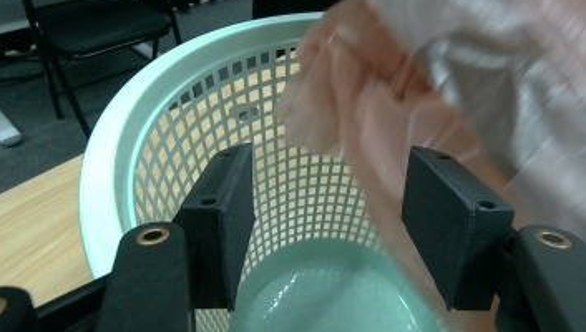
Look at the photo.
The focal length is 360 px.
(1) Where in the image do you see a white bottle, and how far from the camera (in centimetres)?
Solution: I don't see any white bottle in this image.
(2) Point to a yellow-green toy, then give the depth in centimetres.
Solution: I can't see the yellow-green toy here.
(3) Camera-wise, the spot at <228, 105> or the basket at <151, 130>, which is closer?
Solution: the basket at <151, 130>
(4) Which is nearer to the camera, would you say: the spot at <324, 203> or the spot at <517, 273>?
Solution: the spot at <517, 273>
